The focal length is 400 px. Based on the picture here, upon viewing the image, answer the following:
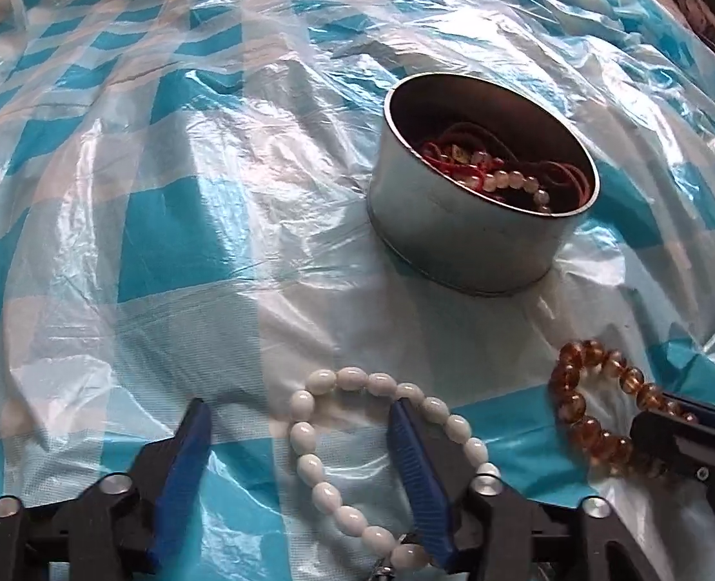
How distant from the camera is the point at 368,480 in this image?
10.9 cm

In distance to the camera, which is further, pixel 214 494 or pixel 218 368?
pixel 218 368

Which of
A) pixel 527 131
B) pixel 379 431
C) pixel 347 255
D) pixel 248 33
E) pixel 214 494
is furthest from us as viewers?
pixel 248 33

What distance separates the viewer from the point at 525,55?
0.864 ft

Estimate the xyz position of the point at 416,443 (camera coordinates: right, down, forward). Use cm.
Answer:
(1.6, 3.8, 9.4)

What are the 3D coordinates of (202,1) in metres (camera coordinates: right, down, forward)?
(-0.169, -0.355, 0.361)

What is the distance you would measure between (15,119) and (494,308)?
32.7 centimetres

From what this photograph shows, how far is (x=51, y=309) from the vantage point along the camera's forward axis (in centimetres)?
11.6

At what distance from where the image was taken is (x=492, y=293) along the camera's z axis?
16.0cm

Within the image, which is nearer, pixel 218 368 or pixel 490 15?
pixel 218 368

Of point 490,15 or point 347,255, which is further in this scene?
point 490,15

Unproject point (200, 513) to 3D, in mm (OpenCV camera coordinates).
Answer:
(-41, 61, 90)

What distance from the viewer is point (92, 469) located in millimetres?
84

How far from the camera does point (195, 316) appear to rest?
0.128m

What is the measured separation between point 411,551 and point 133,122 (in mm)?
235

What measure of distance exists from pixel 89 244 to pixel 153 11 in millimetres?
426

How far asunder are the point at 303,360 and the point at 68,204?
0.134 m

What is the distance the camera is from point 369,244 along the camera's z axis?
164 mm

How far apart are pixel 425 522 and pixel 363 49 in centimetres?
28.8

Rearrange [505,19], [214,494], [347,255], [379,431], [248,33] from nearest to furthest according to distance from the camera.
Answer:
[214,494]
[379,431]
[347,255]
[248,33]
[505,19]

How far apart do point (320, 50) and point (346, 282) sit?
20.0 centimetres

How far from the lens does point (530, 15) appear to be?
404mm

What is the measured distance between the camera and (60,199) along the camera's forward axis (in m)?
0.147
